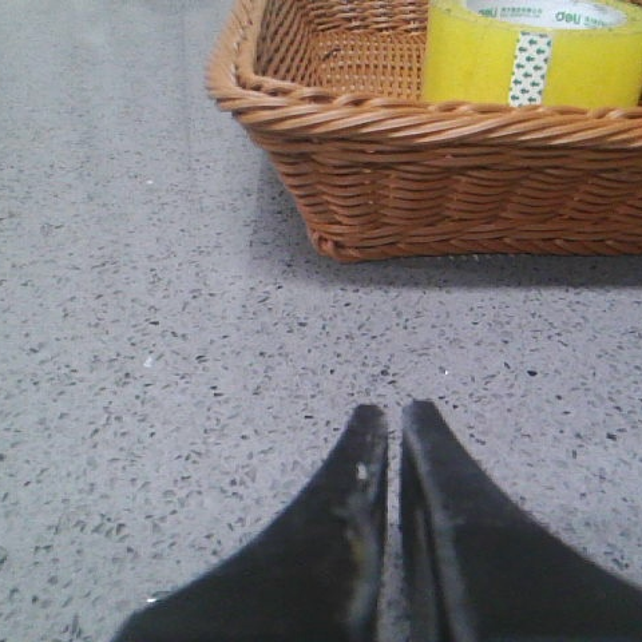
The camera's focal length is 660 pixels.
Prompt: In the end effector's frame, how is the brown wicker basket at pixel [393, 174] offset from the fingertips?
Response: right: 0.002 meters, then up: 0.035 meters, then forward: 0.105 meters

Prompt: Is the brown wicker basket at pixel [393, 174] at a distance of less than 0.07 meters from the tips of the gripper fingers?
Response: no

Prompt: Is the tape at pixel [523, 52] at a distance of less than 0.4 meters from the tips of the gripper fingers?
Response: yes

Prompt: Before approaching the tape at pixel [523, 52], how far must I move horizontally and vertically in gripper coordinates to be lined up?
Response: right: 0.060 meters, then up: 0.069 meters

